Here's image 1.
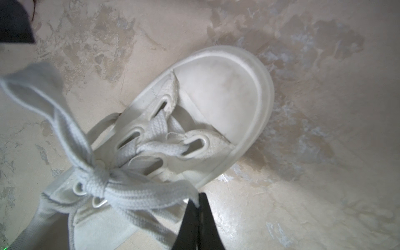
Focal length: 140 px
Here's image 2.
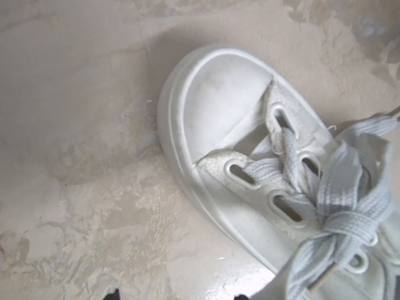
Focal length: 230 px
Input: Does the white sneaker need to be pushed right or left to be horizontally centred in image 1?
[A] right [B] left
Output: [A]
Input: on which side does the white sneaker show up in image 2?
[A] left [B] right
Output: [B]
